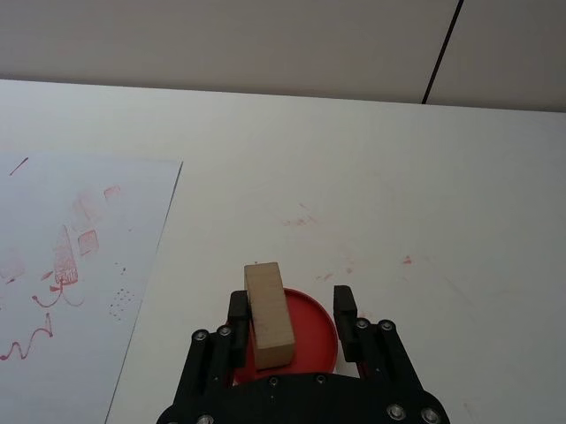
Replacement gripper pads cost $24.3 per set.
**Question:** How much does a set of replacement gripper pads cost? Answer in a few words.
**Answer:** $24.3 per set

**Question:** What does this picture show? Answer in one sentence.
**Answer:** Your black gripper is over a white table, with a wooden block between its fingers above a round red object, and a sheet of paper with drawn marks lies to the left.

**Question:** How far apart are the point at (158, 83) and the table at (398, 159) in real space, point to point?
**Answer:** roughly 26.4cm

**Question:** What depth does the camera see the point at (285, 391) at?
**Answer:** roughly 10.7cm

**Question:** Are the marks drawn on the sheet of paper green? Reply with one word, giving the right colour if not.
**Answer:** Red

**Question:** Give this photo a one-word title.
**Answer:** Gripper

